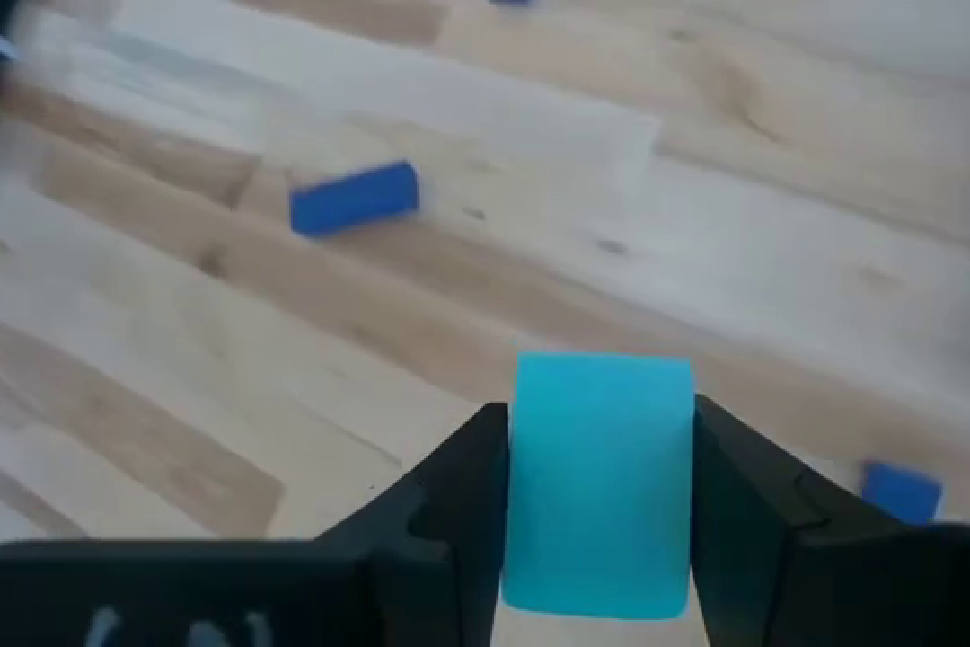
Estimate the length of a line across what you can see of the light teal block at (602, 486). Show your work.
True span ≈ 2.8 cm
Edge pixels: (511, 482), (690, 490)
Span in pixels = √((690 - 511)² + (490 - 482)²) = 179 px
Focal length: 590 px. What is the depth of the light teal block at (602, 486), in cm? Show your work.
Depth = focal length · true span / span in pixels = 590 · 2.8 / 179 = 9.2 cm
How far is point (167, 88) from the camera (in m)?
0.403
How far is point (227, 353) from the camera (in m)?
0.355
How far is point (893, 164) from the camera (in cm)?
27.0
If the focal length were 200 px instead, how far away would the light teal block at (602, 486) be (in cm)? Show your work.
Depth = focal length · true span / span in pixels = 200 · 2.8 / 179 = 3.1 cm
